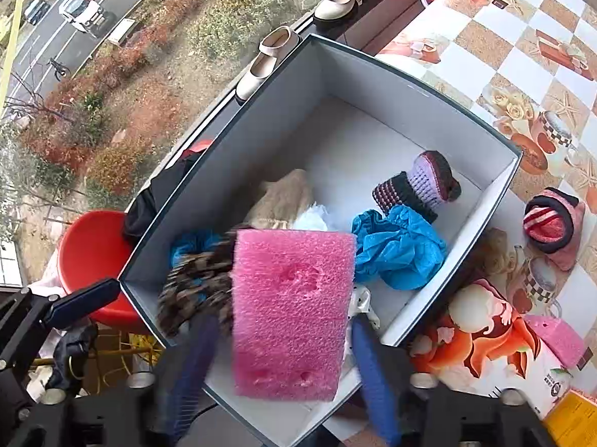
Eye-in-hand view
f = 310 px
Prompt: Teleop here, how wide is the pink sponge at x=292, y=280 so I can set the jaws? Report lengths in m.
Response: 0.040

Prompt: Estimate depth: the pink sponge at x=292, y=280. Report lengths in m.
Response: 0.105

